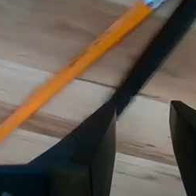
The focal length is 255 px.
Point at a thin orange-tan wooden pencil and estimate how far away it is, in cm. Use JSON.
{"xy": [72, 65], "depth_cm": 12.7}
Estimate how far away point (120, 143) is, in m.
0.151
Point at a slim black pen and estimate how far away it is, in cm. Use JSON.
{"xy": [168, 32], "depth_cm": 11.5}
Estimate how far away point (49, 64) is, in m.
0.128
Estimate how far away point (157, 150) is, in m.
0.153
